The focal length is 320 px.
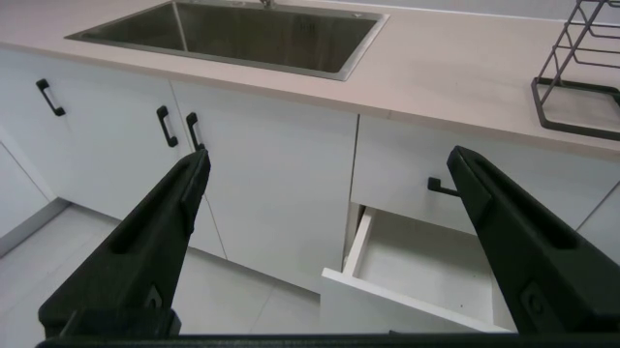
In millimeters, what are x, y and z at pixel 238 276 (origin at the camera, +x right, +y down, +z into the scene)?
(-227, 320, 1029)

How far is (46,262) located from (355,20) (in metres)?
1.25

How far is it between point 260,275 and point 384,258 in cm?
47.0

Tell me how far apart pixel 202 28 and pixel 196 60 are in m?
0.43

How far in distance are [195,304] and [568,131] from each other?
100.1 cm

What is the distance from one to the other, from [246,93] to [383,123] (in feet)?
0.76

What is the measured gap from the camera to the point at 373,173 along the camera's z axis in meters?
0.57

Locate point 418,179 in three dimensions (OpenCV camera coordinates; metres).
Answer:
(0.187, 0.001, 0.540)

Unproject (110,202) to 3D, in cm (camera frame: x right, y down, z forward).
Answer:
(-64.1, 7.7, 102.3)

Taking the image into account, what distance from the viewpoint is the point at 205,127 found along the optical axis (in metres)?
0.64

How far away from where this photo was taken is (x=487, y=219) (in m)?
0.11

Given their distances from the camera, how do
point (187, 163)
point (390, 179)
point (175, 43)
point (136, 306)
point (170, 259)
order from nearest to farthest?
point (136, 306), point (170, 259), point (187, 163), point (390, 179), point (175, 43)

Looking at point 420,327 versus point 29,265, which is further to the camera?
point 29,265

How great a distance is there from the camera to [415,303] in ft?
1.54

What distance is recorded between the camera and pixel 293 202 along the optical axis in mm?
693

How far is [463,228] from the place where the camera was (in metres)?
0.57

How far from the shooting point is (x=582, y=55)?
2.058 ft

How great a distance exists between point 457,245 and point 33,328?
122.4cm

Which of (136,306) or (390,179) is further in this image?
(390,179)

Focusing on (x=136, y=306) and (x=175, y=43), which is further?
(x=175, y=43)

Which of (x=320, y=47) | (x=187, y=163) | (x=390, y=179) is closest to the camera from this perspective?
(x=187, y=163)

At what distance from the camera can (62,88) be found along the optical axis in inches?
29.07

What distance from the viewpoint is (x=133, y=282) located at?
0.07 meters
